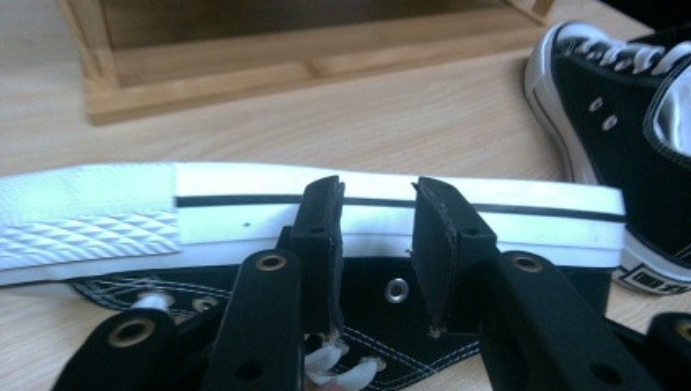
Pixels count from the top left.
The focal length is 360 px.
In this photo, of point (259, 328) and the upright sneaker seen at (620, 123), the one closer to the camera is point (259, 328).
